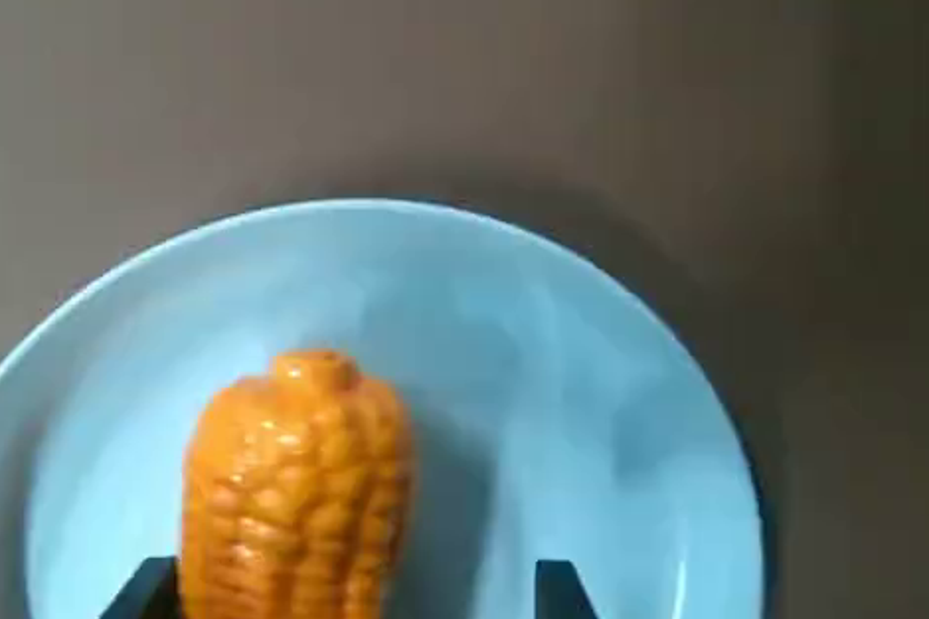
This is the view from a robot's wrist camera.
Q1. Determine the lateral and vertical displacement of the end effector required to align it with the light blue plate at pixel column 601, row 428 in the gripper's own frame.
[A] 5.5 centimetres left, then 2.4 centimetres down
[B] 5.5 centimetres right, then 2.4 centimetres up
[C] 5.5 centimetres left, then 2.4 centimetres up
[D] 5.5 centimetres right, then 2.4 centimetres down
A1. [B]

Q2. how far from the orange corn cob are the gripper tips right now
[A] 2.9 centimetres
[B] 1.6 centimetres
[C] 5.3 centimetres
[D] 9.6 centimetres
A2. [A]

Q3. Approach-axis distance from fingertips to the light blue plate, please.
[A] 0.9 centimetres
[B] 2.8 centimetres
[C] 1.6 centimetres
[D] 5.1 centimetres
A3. [B]

